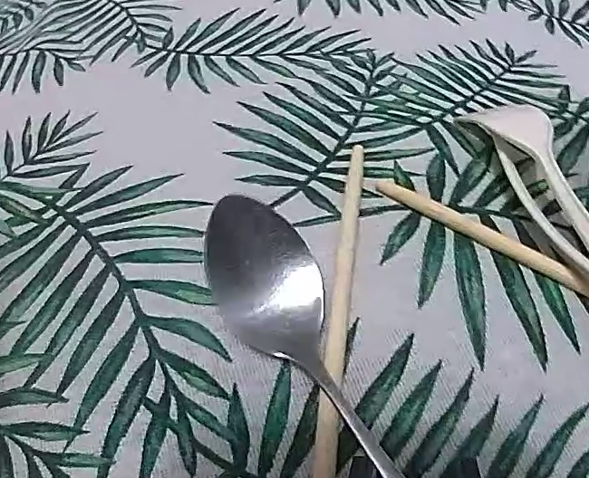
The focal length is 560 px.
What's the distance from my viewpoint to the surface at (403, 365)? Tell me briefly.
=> Roughly 14.4 cm from the viewpoint.
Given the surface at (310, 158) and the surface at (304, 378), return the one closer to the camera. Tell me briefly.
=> The surface at (304, 378).
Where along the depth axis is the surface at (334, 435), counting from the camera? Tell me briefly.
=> 13.0 cm from the camera.
